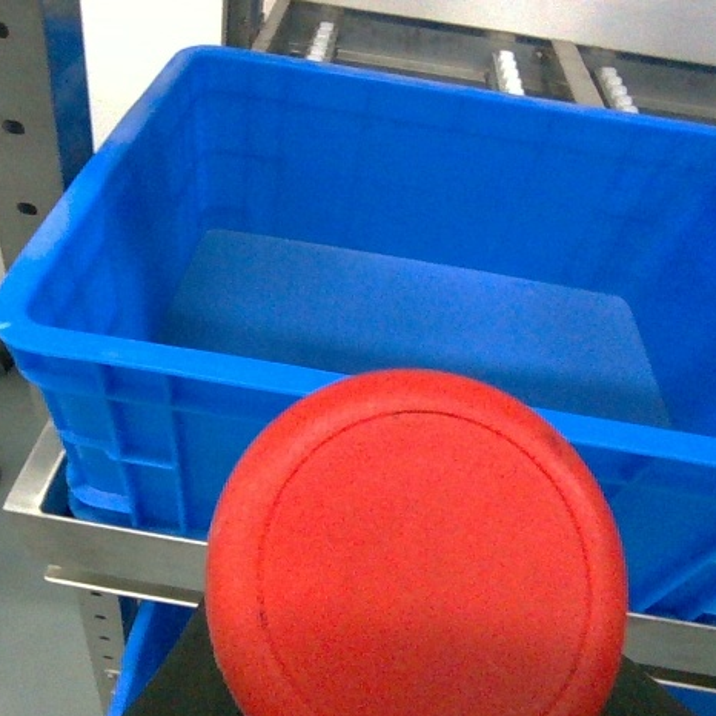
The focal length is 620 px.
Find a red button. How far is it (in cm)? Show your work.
Position in the image: (415, 576)
Endpoints: (209, 553), (621, 553)
Apparent size = 621 − 209 = 412 px
True size ≈ 4.3 cm
Depth = focal length × true size ÷ apparent size = 620 × 4.3 ÷ 412 = 6.5 cm
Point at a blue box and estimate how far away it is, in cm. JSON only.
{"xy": [286, 226], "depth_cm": 54.7}
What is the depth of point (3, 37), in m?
0.305
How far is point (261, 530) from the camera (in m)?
0.065
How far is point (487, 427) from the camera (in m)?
0.065
